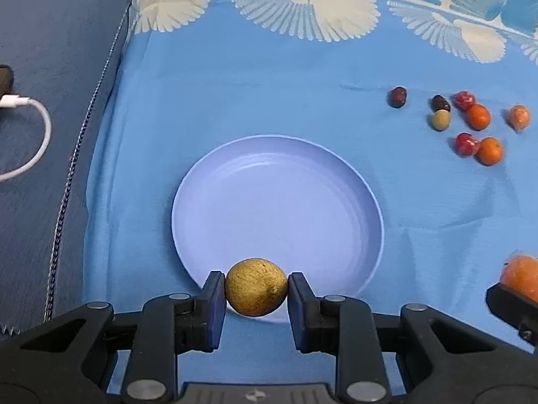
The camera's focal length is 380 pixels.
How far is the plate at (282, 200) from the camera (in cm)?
36.9
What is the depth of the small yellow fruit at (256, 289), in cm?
15.1
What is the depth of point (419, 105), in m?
0.496
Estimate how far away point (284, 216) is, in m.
0.372
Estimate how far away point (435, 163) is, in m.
0.437
